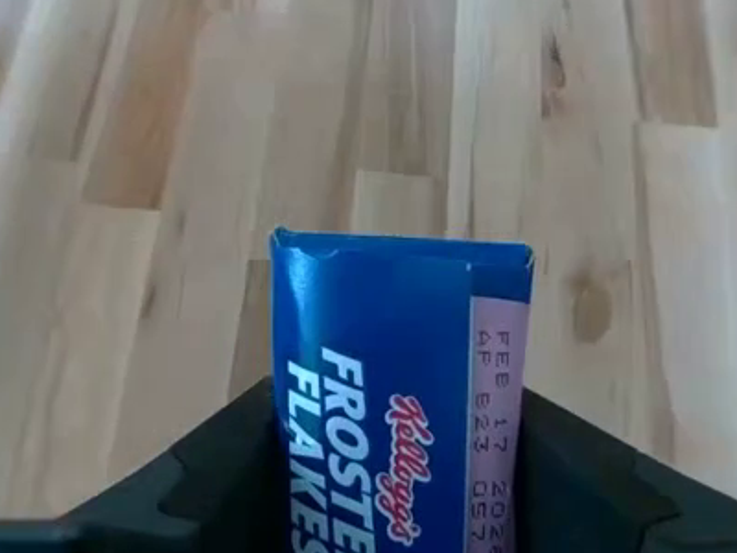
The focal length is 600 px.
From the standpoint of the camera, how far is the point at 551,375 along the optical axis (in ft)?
0.828

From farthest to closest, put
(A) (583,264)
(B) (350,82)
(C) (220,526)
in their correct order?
1. (B) (350,82)
2. (A) (583,264)
3. (C) (220,526)

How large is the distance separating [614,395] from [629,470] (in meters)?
0.196

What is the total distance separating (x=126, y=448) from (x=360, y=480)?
187mm

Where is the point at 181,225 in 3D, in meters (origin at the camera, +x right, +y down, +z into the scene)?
(-0.085, -0.023, 0.267)

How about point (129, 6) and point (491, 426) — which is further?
point (129, 6)

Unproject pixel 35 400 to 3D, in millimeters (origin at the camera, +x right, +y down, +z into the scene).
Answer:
(-137, 51, 236)

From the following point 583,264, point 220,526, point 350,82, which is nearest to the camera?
point 220,526

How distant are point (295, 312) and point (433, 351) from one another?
0.018 meters

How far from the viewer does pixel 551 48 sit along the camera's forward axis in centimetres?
31.2

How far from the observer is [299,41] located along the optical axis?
0.305 meters

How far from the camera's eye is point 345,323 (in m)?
0.076

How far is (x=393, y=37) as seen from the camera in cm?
30.9

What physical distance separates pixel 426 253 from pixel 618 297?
217 millimetres

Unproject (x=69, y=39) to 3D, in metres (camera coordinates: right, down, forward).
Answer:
(-0.152, -0.120, 0.299)

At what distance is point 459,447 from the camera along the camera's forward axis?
0.250 feet

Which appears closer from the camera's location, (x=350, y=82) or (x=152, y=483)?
(x=152, y=483)

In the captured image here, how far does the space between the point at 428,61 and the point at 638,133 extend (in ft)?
0.354

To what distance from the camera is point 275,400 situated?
0.080 metres

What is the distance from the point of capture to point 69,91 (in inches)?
11.34

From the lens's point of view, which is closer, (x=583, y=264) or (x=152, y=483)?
(x=152, y=483)

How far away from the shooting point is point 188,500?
0.195ft
